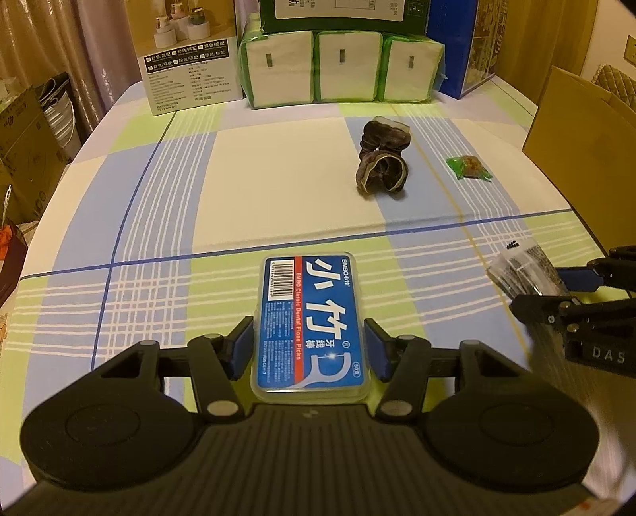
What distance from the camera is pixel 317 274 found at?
6.16 inches

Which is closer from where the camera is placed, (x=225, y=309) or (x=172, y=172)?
(x=225, y=309)

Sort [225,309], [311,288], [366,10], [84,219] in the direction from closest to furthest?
[311,288] < [225,309] < [84,219] < [366,10]

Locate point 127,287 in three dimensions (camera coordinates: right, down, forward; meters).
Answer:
(-0.134, 0.026, 0.187)

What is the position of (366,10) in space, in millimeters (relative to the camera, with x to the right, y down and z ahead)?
(64, -275, 250)

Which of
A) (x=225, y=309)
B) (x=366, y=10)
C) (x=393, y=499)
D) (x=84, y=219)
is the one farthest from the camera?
(x=366, y=10)

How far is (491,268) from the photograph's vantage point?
0.195 metres

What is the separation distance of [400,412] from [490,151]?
33.9 cm

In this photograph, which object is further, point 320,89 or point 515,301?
point 320,89

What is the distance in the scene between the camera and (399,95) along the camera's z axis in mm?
342

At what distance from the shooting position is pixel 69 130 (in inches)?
34.88

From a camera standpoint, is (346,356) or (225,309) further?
(225,309)

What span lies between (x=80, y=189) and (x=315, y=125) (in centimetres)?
27.7

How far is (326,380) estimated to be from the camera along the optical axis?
4.69 inches

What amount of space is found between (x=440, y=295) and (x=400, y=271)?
3.3 cm

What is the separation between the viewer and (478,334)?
0.165 metres

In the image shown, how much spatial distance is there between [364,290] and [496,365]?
0.117 meters

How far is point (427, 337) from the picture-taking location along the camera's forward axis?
0.547 feet

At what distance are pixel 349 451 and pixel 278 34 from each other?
352 mm

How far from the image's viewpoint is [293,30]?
26.3 cm

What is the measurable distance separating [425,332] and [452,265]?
59mm

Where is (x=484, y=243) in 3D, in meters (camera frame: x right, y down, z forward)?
(0.140, -0.007, 0.210)

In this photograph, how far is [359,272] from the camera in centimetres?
19.6
